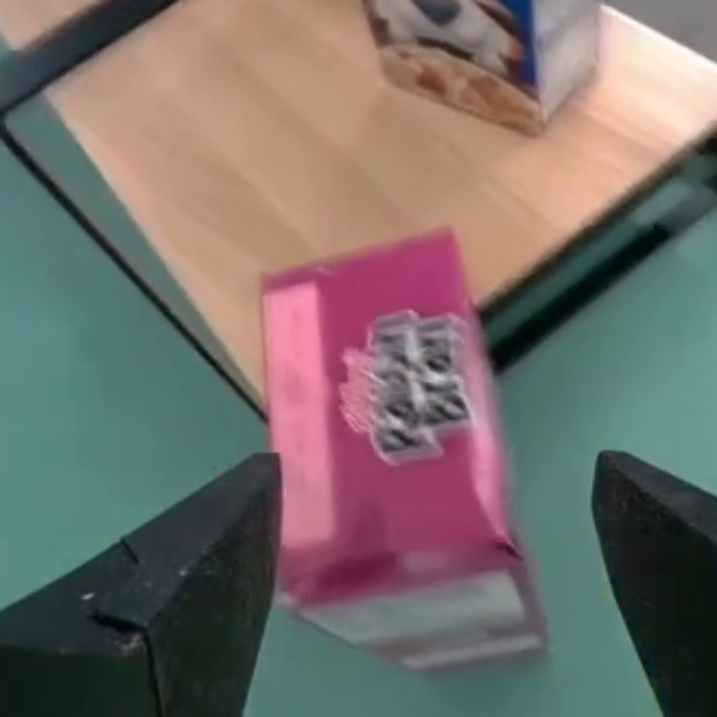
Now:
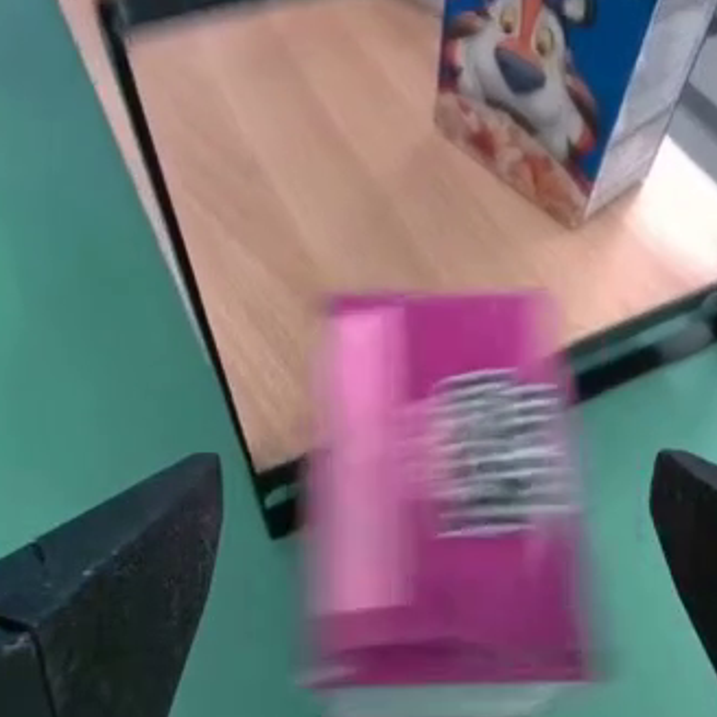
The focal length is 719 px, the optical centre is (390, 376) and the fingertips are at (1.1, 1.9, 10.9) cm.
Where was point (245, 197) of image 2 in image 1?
[227, 200]
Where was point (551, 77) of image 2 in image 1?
[463, 1]
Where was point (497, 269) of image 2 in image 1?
[472, 196]
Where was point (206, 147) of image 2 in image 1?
[186, 164]
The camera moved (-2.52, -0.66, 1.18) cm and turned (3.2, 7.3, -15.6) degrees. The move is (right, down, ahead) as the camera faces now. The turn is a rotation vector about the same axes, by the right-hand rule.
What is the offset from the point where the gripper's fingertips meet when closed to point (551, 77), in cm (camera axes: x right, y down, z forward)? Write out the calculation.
Match in image 1: (463, 1)
Lens distortion: small
With the camera's turn undone = (463, 1) rotated by (-3.2, -7.3, 15.6) degrees = (460, 74)
Parallax in x = 460 - 551 = -91 px
Pixels from centre = 460 - 390 = 70 px
Depth = (focal length × move right - pixels from centre × move ahead) / parallax = (719 × (-2.52) - 70 × 1.18) / (-91) = (-1811.88 - 82.6) / (-91) = -1894.48 / (-91) = 20.8 cm
Right of the camera = (x - centre x) × depth / focal length = (551 - 390) × 20.8 / 719 = 4.7 cm
Down from the camera = (y - centre y) × depth / focal length = (77 - 376) × 20.8 / 719 = -8.6 cm
Offset = (right, down, depth) - fingertips = (4.7, -8.6, 20.8) - (1.1, 1.9, 10.9) = (3.6, -10.5, 9.9) cm
Would closing now pinch that exact spot? no
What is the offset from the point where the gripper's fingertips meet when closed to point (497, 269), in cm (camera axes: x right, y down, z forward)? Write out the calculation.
Match in image 1: (472, 196)
Lens distortion: small
With the camera's turn undone = (472, 196) rotated by (-3.2, -7.3, 15.6) degrees = (420, 255)
Parallax in x = 420 - 497 = -77 px
Pixels from centre = 420 - 390 = 30 px
Depth = (focal length × move right - pixels from centre × move ahead) / parallax = (719 × (-2.52) - 30 × 1.18) / (-77) = (-1811.88 - 35.4) / (-77) = -1847.28 / (-77) = 24.0 cm
Right of the camera = (x - centre x) × depth / focal length = (497 - 390) × 24.0 / 719 = 3.6 cm
Down from the camera = (y - centre y) × depth / focal length = (269 - 376) × 24.0 / 719 = -3.6 cm
Offset = (right, down, depth) - fingertips = (3.6, -3.6, 24.0) - (1.1, 1.9, 10.9) = (2.5, -5.5, 13.1) cm
Would closing now pinch that exact spot? no
